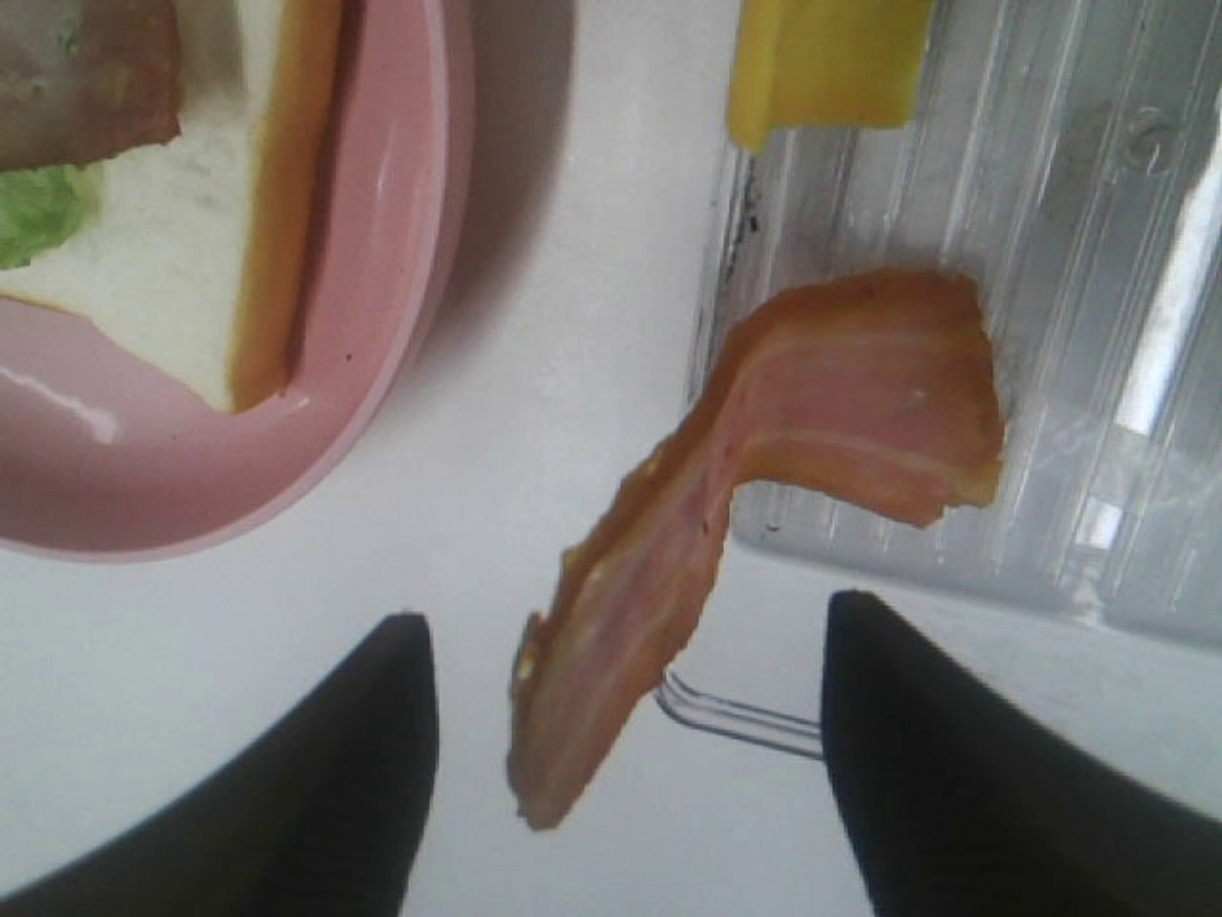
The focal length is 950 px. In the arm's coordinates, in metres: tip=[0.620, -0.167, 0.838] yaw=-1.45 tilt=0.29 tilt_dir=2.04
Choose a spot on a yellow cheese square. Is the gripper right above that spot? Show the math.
Yellow cheese square: at (825, 58)
Going straight down, the gripper lands at: (622, 643)
Offset right in the image ≈ 0.014 m
Offset up in the image ≈ 0.068 m
Image right, in the arm's axes = (cos(yaw), sin(yaw)) = (cos(-1.45), sin(-1.45)) = (0.121, -0.993)
Image up, in the arm's axes = (-sin(yaw), cos(yaw)) = (0.993, 0.121)
Move = offset right * image right + offset up * image up = 0.014 * (0.121, -0.993) + 0.068 * (0.993, 0.121) = (0.069, -0.006) m
New position = tip + move = (0.620, -0.167) + (0.069, -0.006) = (0.689, -0.173) m
Distance to move = sqrt(0.069^2 + (-0.006)^2) = 0.069 m
Lined up (within 0.02 m)? 0.069 >= 0.02, so no
